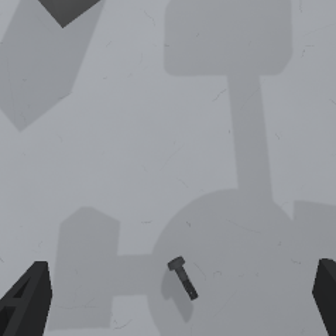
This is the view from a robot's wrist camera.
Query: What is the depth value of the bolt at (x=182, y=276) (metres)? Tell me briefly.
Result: The bolt at (x=182, y=276) is at a depth of 0.174 m.
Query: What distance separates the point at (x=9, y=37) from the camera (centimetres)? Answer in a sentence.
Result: The point at (x=9, y=37) lies at roughly 18.6 cm from the camera.
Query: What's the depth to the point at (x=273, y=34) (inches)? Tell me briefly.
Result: The point at (x=273, y=34) is at a depth of 7.8 in.
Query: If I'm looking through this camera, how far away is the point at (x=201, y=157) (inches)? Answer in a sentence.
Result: The estimated depth of the point at (x=201, y=157) from the camera is 7.4 in.
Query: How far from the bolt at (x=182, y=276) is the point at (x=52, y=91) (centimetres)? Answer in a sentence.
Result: The vector from the point at (x=52, y=91) to the bolt at (x=182, y=276) has a length of 10.3 cm.
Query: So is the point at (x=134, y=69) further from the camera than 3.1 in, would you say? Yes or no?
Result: yes
